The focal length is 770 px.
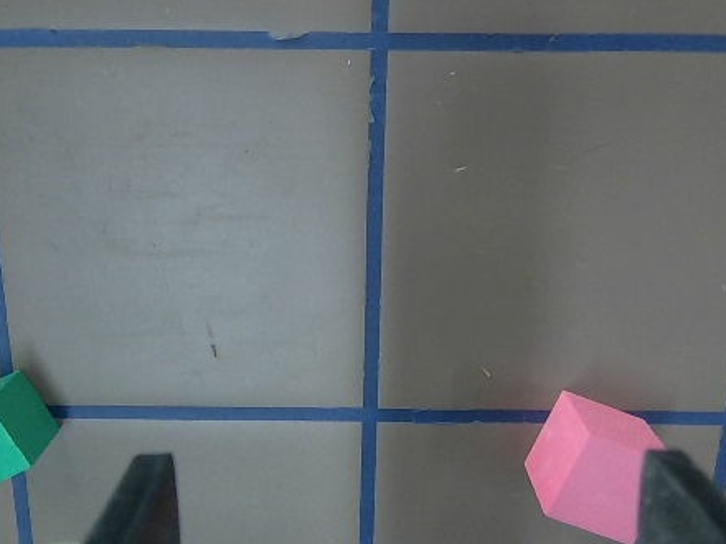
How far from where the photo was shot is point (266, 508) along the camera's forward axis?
52.8cm

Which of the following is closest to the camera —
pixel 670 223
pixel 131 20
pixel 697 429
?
pixel 131 20

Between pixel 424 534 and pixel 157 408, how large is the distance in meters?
0.20

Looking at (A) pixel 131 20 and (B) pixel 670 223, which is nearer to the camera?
(A) pixel 131 20

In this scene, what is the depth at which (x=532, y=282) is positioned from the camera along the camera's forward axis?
0.48 metres

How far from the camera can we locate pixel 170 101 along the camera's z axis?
0.45 m

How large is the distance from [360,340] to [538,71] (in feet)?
0.64

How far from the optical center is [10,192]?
0.47 meters

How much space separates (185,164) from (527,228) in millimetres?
211

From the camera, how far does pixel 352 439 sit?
1.685 feet

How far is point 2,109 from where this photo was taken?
45.4 centimetres

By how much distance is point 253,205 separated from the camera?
47.0cm

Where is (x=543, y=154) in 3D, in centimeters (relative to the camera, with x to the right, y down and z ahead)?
(10.8, -7.0, 46.3)

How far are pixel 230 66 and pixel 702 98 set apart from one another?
0.28m

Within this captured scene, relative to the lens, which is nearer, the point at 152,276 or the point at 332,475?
the point at 152,276

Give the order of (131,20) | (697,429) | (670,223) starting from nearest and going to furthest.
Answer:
(131,20) → (670,223) → (697,429)

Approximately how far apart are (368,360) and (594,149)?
190mm

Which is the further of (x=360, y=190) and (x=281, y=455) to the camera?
(x=281, y=455)

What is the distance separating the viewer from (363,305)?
1.602 ft

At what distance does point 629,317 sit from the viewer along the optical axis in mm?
491

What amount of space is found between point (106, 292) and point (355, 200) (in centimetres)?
16.8

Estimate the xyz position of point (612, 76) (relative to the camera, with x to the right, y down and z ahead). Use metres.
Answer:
(0.145, -0.113, 0.451)

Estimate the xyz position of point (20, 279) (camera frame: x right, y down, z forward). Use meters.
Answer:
(-0.215, 0.005, 0.482)
